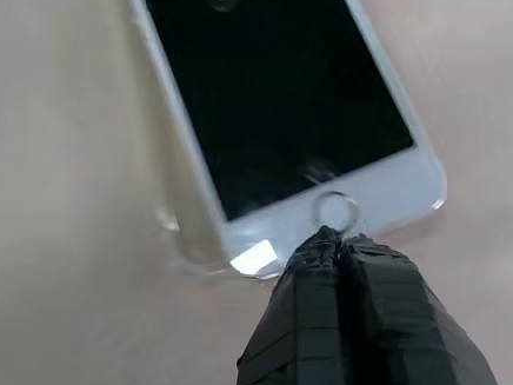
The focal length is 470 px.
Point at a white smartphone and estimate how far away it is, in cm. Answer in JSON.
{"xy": [268, 174], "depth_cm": 12.0}
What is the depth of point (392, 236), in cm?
12.0
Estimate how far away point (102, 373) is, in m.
0.110
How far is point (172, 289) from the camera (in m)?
0.117
